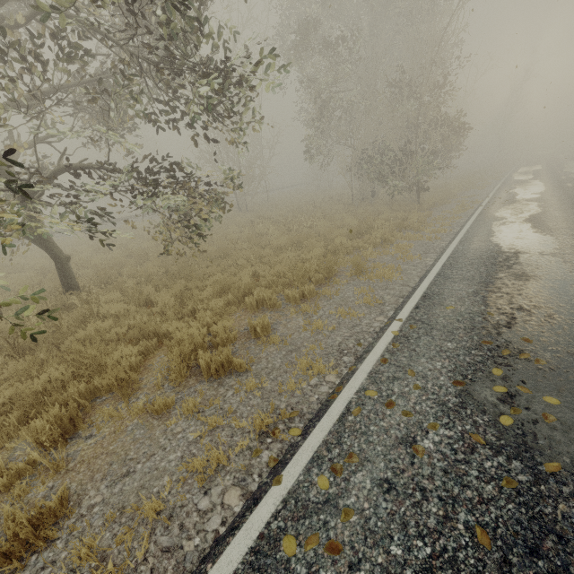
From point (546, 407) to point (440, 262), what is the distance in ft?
17.6

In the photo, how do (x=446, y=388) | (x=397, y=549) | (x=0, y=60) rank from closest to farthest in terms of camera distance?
(x=397, y=549)
(x=446, y=388)
(x=0, y=60)

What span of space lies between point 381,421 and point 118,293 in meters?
7.54

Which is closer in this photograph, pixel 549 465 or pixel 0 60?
pixel 549 465

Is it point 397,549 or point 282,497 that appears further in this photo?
point 282,497

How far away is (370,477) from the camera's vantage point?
2.69 meters

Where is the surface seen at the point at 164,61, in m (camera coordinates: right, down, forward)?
(-2.71, -4.99, 6.35)

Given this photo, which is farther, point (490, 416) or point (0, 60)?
point (0, 60)

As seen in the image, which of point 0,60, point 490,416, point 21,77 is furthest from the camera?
point 21,77

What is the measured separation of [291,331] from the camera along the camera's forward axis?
18.7 feet

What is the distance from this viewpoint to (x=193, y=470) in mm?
3141

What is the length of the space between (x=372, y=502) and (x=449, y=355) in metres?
2.47

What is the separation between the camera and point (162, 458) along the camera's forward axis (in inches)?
133

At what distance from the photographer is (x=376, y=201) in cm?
1995

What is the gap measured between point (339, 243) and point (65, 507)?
354 inches

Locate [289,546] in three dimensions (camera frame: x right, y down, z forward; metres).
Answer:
(0.02, 2.05, 2.27)

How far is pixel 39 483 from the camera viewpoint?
10.7 ft

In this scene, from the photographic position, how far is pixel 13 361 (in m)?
5.31

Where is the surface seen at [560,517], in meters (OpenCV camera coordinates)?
(2.08, 1.76, 2.18)

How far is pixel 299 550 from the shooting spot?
88.6 inches

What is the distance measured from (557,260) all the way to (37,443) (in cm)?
1031

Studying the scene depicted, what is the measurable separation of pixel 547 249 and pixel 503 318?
441 cm

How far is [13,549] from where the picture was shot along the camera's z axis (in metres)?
2.53
